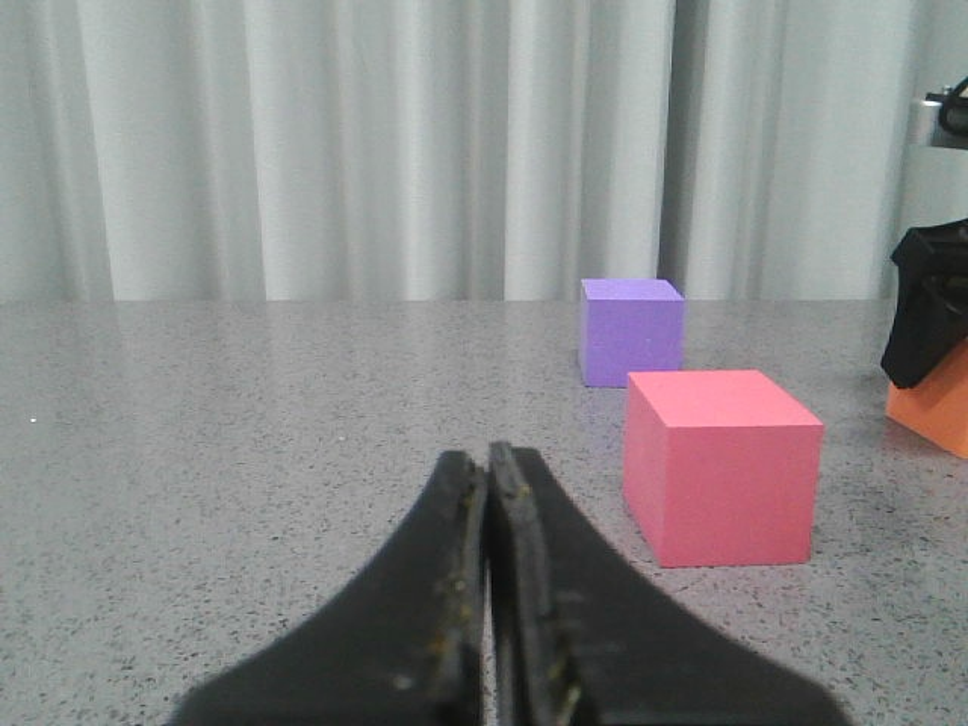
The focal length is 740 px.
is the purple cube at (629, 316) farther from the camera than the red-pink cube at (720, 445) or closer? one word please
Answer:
Farther
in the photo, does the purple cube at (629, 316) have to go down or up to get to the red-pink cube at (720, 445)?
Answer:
Down
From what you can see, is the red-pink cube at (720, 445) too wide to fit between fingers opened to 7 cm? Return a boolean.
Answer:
True
